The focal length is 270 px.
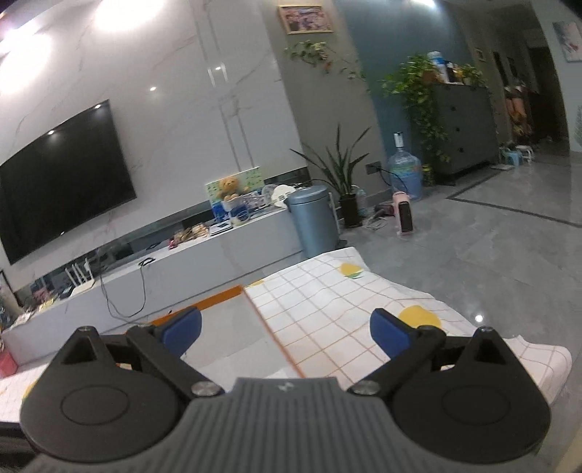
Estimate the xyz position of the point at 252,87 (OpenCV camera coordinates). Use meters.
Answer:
(-0.236, -1.061, 1.629)

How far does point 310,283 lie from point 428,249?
39.76 inches

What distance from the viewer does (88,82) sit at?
1.19 meters

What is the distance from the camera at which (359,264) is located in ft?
2.11

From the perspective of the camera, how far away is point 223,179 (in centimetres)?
169.4

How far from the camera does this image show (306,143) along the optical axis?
73.64 inches

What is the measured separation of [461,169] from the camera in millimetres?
2141

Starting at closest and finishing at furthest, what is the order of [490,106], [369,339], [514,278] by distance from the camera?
[369,339] < [514,278] < [490,106]

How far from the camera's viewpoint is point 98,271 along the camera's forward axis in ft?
4.86

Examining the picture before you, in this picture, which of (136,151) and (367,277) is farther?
(136,151)

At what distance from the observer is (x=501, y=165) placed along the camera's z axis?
2.31 metres

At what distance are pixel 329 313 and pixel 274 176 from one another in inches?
59.84

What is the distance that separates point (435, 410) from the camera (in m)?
0.04

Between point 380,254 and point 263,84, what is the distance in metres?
1.35

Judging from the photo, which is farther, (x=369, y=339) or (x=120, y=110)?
(x=120, y=110)

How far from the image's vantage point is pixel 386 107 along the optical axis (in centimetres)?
201.8

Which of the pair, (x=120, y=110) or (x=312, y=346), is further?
(x=120, y=110)

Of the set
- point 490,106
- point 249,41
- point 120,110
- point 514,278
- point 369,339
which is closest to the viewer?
point 369,339

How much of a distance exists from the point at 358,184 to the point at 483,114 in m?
1.85

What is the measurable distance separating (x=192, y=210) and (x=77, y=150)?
2.924 ft

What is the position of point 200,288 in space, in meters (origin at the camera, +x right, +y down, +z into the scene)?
(-0.518, 0.267, 1.558)

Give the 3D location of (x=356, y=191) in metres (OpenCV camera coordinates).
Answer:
(0.504, -0.380, 1.920)

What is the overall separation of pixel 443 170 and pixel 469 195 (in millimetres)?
458
